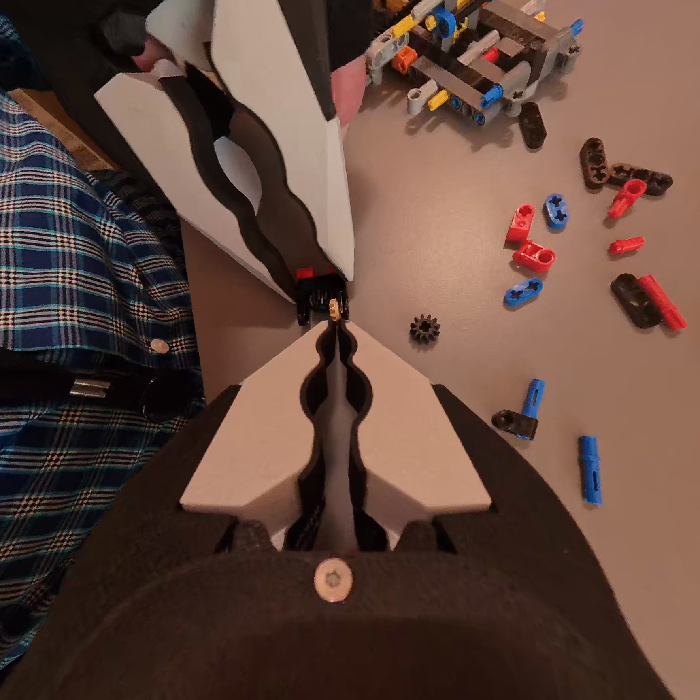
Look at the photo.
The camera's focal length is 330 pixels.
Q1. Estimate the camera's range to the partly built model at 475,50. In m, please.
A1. about 0.168 m

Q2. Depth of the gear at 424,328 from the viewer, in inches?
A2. about 5.9 in

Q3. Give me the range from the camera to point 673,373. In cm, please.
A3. about 12.9 cm

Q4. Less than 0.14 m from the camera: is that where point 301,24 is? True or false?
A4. true

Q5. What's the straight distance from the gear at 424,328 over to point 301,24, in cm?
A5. about 11.1 cm

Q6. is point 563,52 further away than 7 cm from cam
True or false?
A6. true

